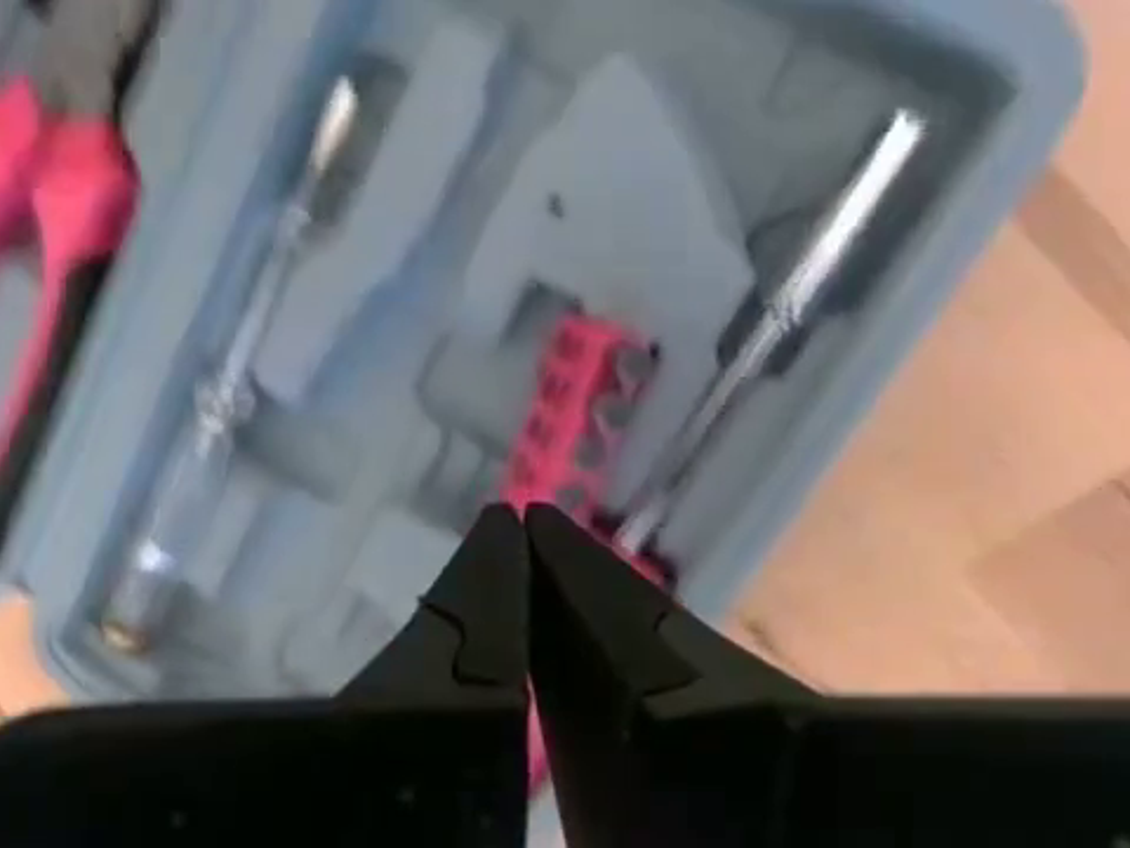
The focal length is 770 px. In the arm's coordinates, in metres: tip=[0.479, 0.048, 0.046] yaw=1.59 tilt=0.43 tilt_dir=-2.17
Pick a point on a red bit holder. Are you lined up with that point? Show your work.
Red bit holder: pixel (599, 356)
Spot straight below the gripper: (596, 493)
Gap right in the picture ≈ 0.001 m
Gap up in the picture ≈ 0.028 m
Picture right, in the arm's axes = (cos(yaw), sin(yaw)) = (cos(1.59), sin(1.59)) = (-0.019, 1.000)
Picture up, in the arm's axes = (-sin(yaw), cos(yaw)) = (-1.000, -0.019)
Move = gap right * picture right + gap up * picture up = 0.001 * (-0.019, 1.000) + 0.028 * (-1.000, -0.019) = (-0.028, 0.000) m
New position = tip + move = (0.479, 0.048) + (-0.028, 0.000) = (0.451, 0.048) m
Distance to move = sqrt((-0.028)^2 + 0.000^2) = 0.028 m
Lined up (within 0.02 m)? 0.028 >= 0.02, so no
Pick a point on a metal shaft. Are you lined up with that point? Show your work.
Metal shaft: pixel (846, 222)
Spot straight below the gripper: (596, 493)
Gap right in the picture ≈ 0.044 m
Gap up in the picture ≈ 0.052 m
Picture right, in the arm's axes = (cos(yaw), sin(yaw)) = (cos(1.59), sin(1.59)) = (-0.019, 1.000)
Picture up, in the arm's axes = (-sin(yaw), cos(yaw)) = (-1.000, -0.019)
Move = gap right * picture right + gap up * picture up = 0.044 * (-0.019, 1.000) + 0.052 * (-1.000, -0.019) = (-0.053, 0.043) m
New position = tip + move = (0.479, 0.048) + (-0.053, 0.043) = (0.426, 0.091) m
Distance to move = sqrt((-0.053)^2 + 0.043^2) = 0.068 m
Lined up (within 0.02 m)? 0.068 >= 0.02, so no
